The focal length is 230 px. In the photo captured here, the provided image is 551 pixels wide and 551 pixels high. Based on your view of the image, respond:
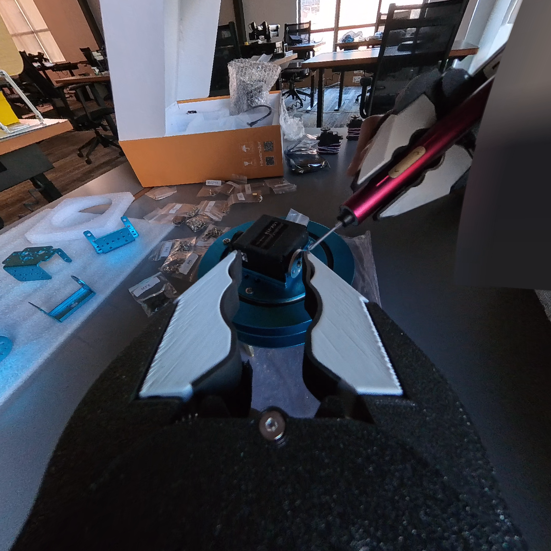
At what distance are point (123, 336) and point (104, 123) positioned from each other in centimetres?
446.6

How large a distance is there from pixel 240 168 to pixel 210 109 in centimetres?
33.6

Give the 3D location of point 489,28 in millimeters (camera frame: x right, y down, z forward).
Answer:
(3475, -4006, 3750)

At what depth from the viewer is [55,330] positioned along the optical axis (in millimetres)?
237

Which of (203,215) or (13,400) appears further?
(203,215)

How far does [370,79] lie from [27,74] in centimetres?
344.8

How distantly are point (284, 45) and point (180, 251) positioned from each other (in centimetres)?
298.9

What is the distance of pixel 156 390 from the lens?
0.062 metres

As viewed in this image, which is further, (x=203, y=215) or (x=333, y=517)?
(x=203, y=215)

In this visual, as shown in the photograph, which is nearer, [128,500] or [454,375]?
[128,500]

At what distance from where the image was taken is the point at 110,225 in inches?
13.81

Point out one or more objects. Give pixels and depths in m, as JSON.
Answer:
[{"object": "red electric screwdriver", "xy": [402, 176], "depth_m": 0.164}, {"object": "open orange cardboard box", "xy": [208, 155], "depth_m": 0.418}, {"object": "black servo", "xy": [268, 238], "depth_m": 0.163}, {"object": "blue bracket", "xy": [293, 272], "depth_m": 0.155}]

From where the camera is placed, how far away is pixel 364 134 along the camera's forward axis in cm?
21.9

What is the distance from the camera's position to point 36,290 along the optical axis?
28.0 cm

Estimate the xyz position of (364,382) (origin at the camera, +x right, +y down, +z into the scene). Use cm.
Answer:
(2.5, 3.0, 6.5)

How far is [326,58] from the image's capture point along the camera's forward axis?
6.515 feet

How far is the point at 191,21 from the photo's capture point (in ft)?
1.691

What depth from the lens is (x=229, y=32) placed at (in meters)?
1.647
